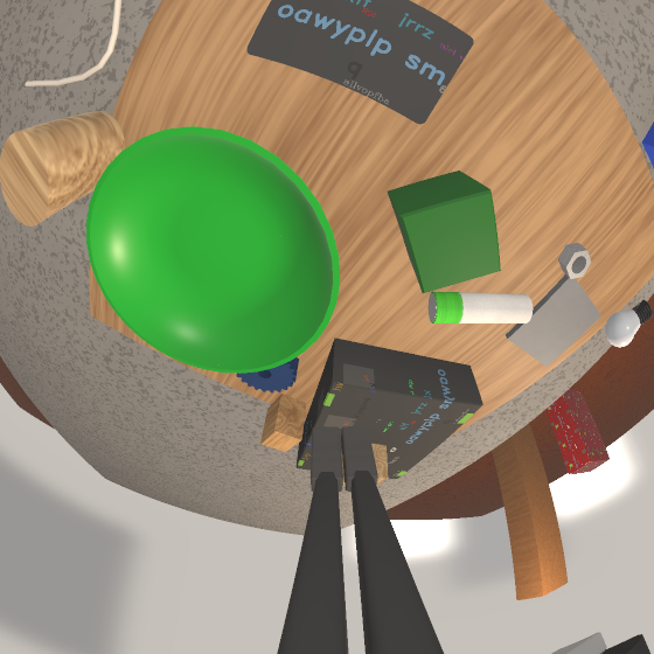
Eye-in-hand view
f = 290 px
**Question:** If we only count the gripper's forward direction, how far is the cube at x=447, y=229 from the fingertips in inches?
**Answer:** 0.9

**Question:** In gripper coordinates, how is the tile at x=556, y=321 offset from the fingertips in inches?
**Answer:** 6.3 right, 0.7 up, 2.7 forward

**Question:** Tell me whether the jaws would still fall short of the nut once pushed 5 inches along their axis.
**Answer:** No

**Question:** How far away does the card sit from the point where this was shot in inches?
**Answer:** 3.2

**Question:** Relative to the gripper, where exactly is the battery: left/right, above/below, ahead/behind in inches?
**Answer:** 3.2 right, 1.2 up, 2.3 forward

